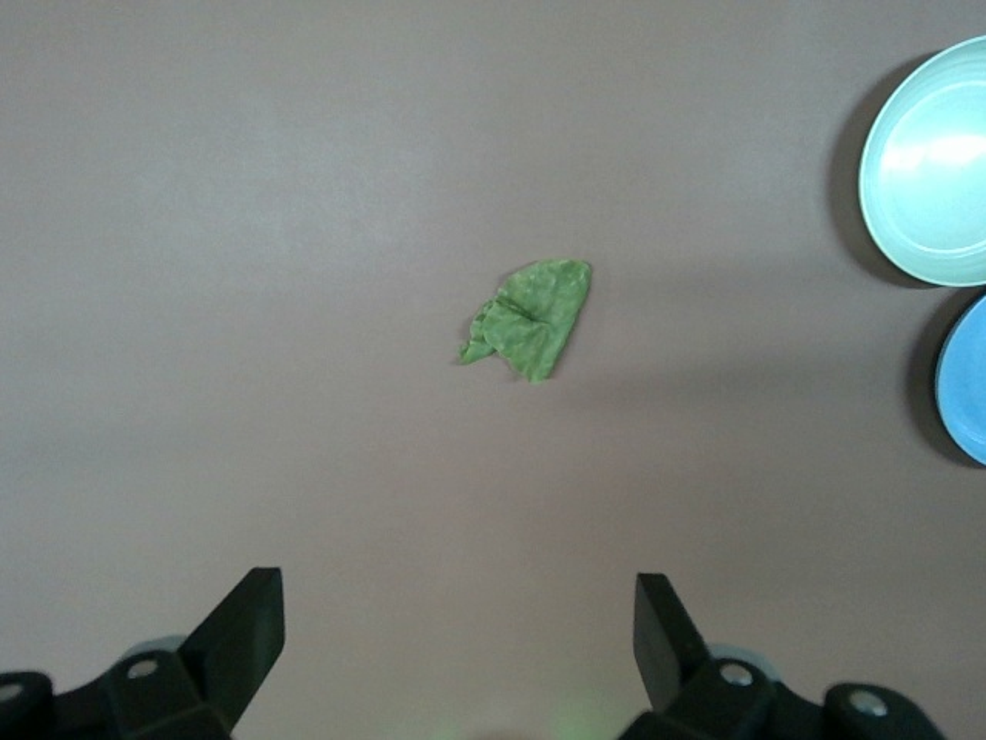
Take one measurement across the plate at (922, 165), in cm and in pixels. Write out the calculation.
Real size ≈ 17.3 cm
Edge pixels: (922, 65), (922, 279)
Size in the image = 279 - 65 = 214 px
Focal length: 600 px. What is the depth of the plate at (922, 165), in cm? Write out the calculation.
Depth = focal length × real size / size in the image = 600 × 17.3 / 214 = 48.5 cm
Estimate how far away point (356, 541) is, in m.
0.613
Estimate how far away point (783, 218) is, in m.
0.529
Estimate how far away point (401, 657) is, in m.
0.643
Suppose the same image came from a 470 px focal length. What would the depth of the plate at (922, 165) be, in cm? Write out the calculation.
Depth = focal length × real size / size in the image = 470 × 17.3 / 214 = 38.0 cm
